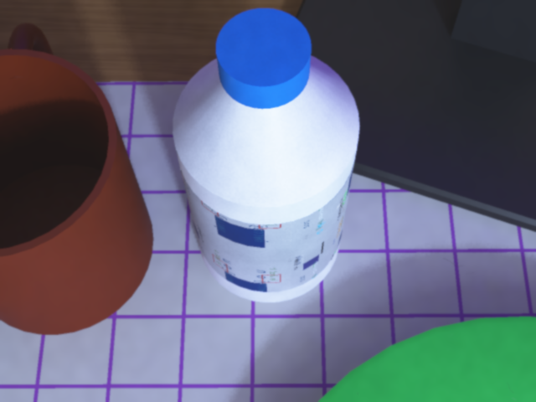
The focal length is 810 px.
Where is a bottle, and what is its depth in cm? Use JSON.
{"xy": [266, 157], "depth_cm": 27.1}
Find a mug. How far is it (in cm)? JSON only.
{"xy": [54, 185], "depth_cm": 40.0}
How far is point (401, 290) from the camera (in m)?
0.38
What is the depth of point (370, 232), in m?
0.39
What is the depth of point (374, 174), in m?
0.40
